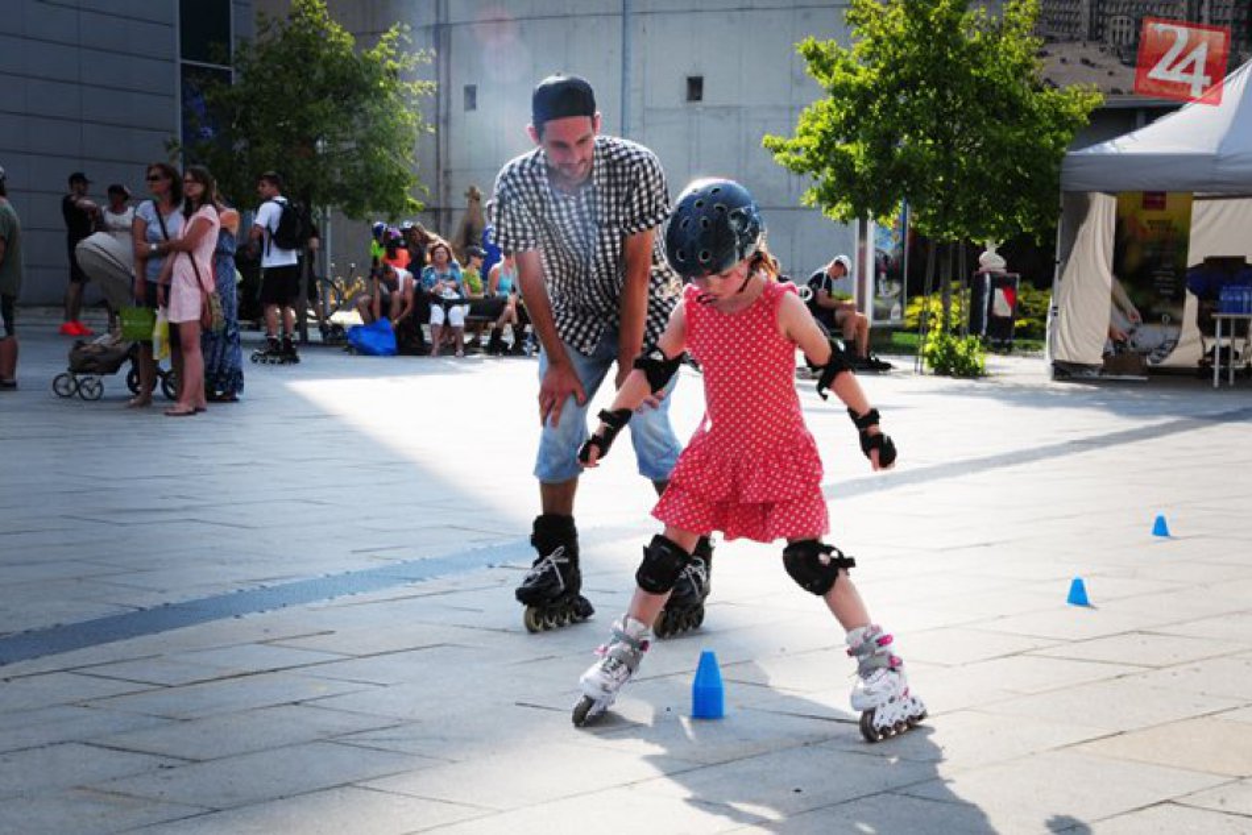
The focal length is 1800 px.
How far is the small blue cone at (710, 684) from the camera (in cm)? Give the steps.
Opposite edges: (708, 650), (708, 719)
Actual size: about 18.0 cm
Size in pixels = 719 - 650 = 69 px
Distance from the camera = focal length * actual size / size in pixels = 1800 * 18.0 / 69 = 469.6 cm
